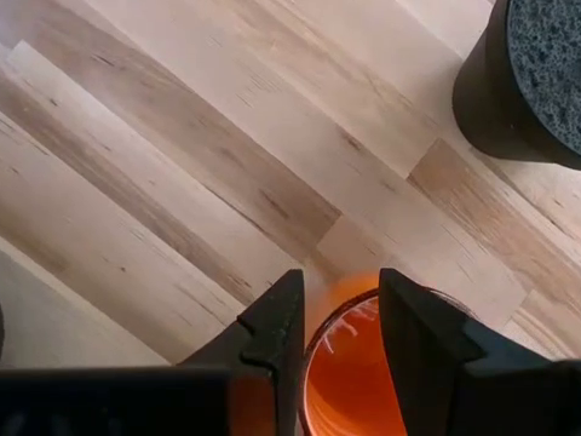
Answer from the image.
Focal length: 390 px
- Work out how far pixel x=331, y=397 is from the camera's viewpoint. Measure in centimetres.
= 16.6
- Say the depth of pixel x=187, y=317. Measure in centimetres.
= 25.9
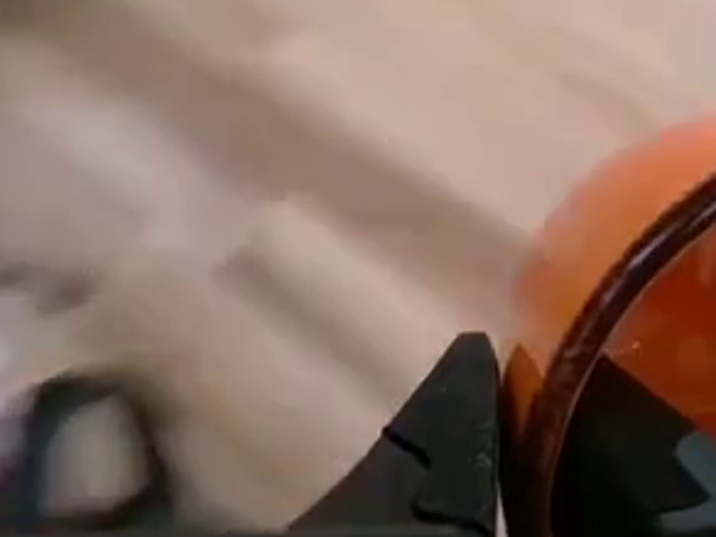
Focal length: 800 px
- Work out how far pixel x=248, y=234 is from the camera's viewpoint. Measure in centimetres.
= 34.0
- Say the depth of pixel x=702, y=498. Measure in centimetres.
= 6.2
